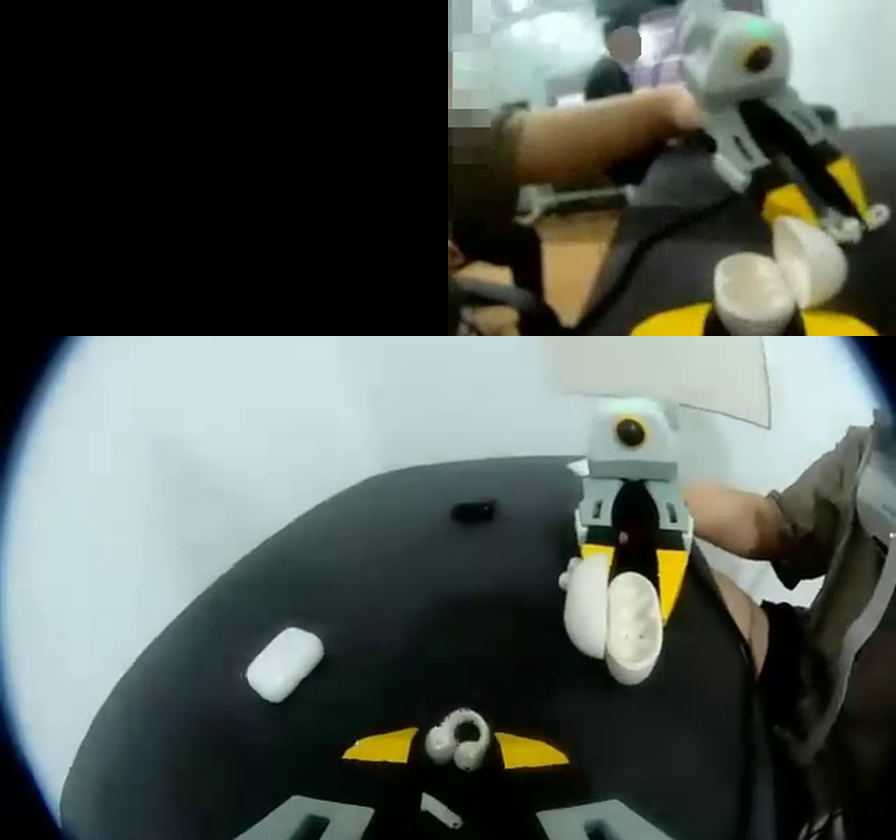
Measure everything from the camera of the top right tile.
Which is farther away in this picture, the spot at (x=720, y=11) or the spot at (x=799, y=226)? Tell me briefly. The spot at (x=720, y=11).
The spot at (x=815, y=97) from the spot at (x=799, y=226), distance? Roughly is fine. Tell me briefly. Straight line: 147 cm.
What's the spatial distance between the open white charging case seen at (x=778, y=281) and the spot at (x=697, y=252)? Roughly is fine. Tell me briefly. Approximately 11 cm.
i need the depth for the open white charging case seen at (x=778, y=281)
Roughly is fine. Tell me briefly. That's 12 cm.
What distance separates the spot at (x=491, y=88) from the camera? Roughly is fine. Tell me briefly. Roughly 254 cm.
